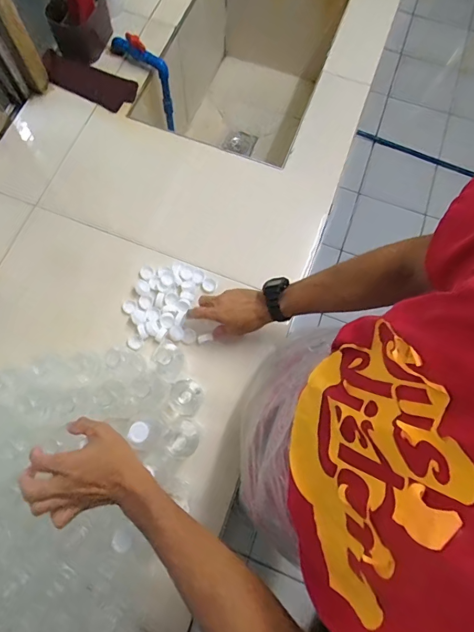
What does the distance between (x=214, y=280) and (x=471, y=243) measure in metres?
0.507

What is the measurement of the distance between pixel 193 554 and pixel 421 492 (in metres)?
0.268

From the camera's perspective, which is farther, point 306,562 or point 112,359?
point 112,359

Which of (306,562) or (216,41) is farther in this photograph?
(216,41)

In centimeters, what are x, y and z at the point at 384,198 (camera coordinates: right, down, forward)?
(67.9, -55.9, 182.8)

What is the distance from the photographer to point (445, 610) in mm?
240

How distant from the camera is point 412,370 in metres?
0.308

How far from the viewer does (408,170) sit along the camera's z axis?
185.3cm

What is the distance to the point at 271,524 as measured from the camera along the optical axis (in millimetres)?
534

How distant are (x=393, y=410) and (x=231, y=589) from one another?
24.8 centimetres

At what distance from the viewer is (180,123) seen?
124.2 cm

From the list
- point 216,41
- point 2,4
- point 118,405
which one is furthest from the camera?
point 216,41

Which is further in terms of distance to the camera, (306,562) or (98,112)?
(98,112)

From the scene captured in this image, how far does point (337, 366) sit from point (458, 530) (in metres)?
0.201

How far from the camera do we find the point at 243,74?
140.2 centimetres

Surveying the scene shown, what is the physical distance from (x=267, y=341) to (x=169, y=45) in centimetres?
86.4

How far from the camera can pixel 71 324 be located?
772 millimetres

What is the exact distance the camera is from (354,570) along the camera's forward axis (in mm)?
330

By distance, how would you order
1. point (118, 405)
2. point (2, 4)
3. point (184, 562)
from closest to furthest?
point (184, 562) < point (118, 405) < point (2, 4)

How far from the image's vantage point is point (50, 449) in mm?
540

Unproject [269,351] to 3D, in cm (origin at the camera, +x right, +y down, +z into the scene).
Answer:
(5.9, 6.7, 77.8)

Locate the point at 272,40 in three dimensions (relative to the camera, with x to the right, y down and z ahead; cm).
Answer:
(11.9, -95.2, 127.5)

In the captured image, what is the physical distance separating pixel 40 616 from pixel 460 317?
1.946 ft
